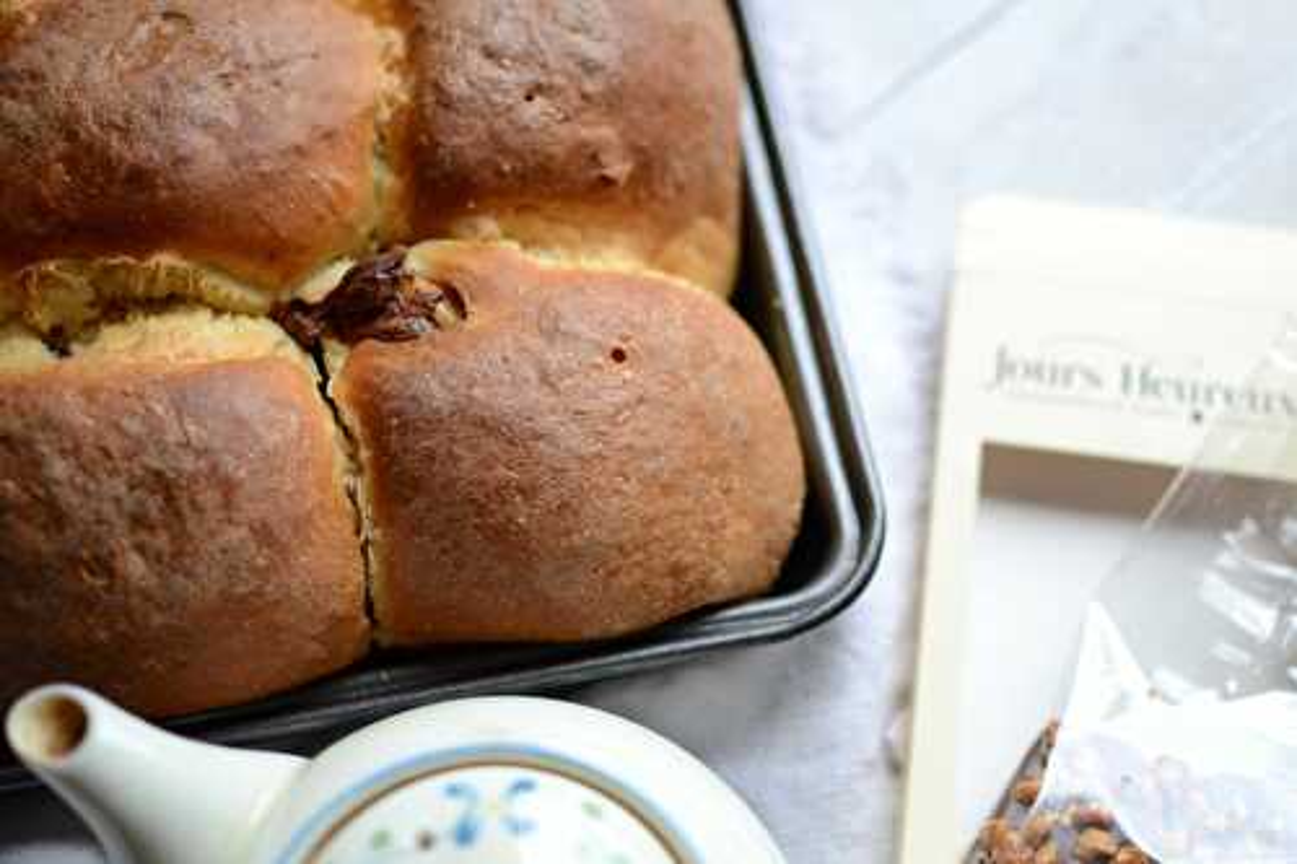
<question>is the baked bun at (x=566, y=452) thinner than 4 centimetres across
(Y/N)</question>
<answer>N</answer>
<question>If I'm looking through this camera, how far away is the baked bun at (x=566, y=452), in centimeters?</question>
<answer>Approximately 41.3 centimetres.</answer>
<question>What length does the chocolate filling at (x=374, y=307) have, in centimeters?</question>
<answer>close to 3.4 centimetres</answer>
<question>Give me the direct distance from the chocolate filling at (x=374, y=307) to the baked bun at (x=566, y=452). (in centimeters)</question>
<answer>Looks like 4.4 centimetres.</answer>
